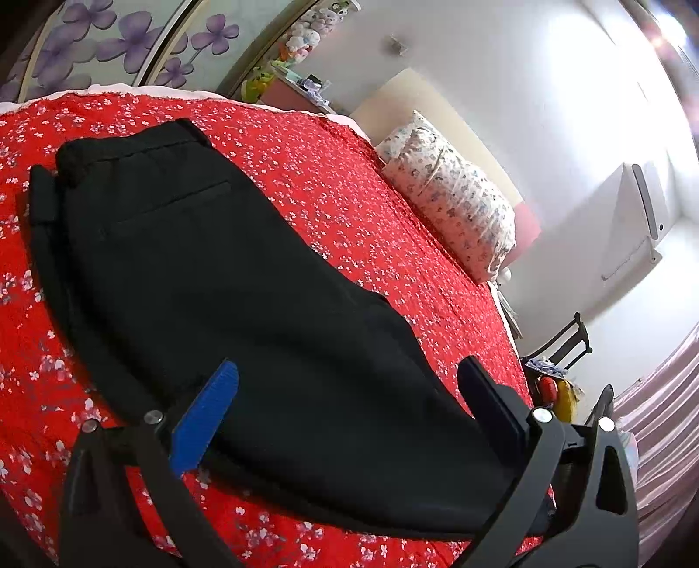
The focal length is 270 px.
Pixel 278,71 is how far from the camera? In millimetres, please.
About 1226 millimetres from the camera.
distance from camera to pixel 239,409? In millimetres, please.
It's about 128 millimetres away.
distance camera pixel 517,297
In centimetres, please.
That's 190.6 centimetres.
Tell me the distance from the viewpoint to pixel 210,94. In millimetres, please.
381 millimetres or so.
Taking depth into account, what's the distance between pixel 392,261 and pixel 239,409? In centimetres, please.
roughly 44.6 centimetres
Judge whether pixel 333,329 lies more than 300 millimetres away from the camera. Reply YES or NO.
NO
